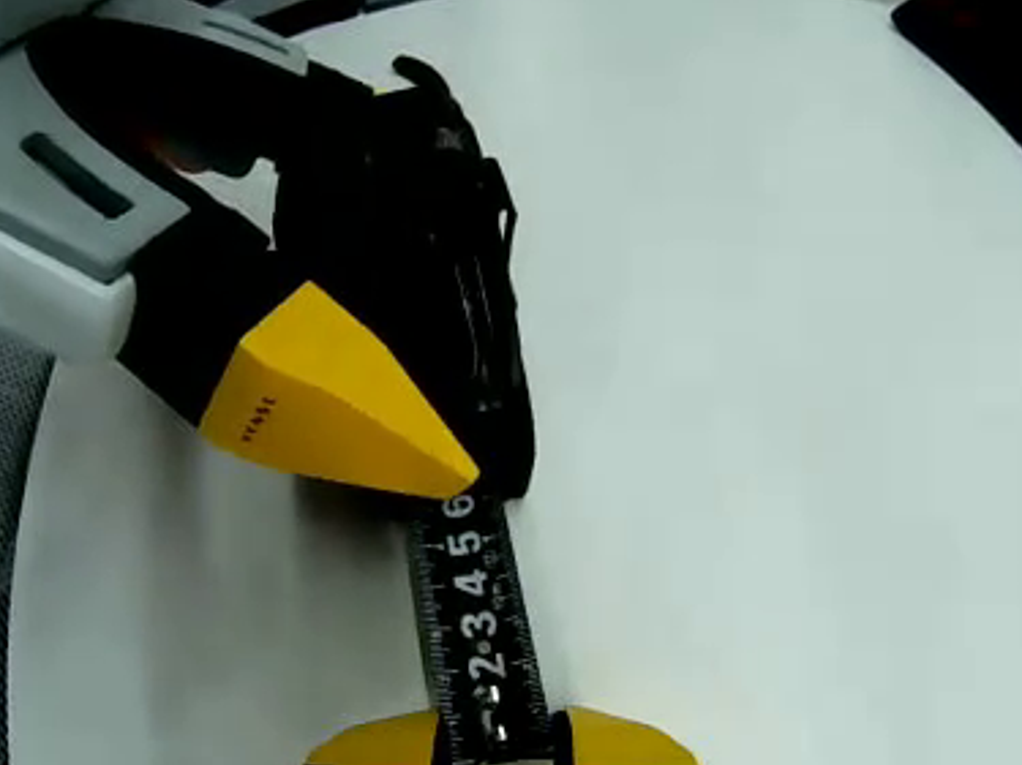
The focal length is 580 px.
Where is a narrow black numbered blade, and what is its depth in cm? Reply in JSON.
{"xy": [481, 660], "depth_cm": 11.2}
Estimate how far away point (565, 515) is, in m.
0.151
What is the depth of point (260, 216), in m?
0.242
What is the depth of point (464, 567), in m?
0.133
